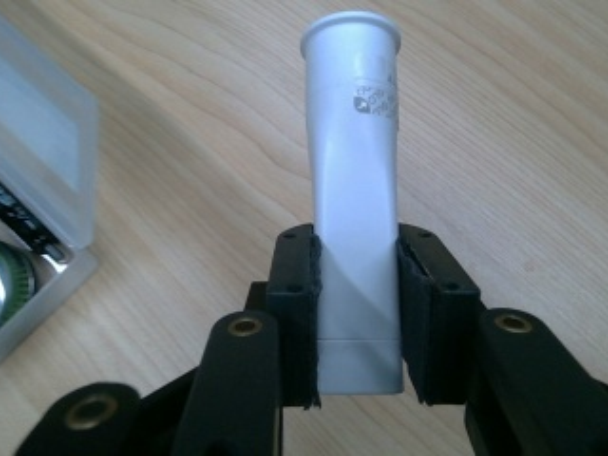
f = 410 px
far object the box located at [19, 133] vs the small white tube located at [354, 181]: The box
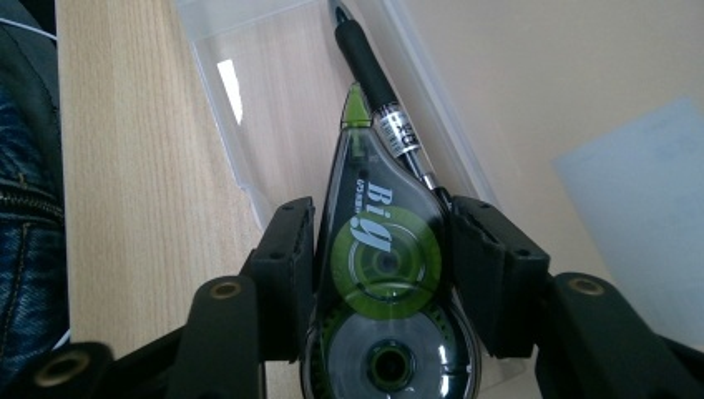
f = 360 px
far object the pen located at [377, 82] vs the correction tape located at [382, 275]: The pen
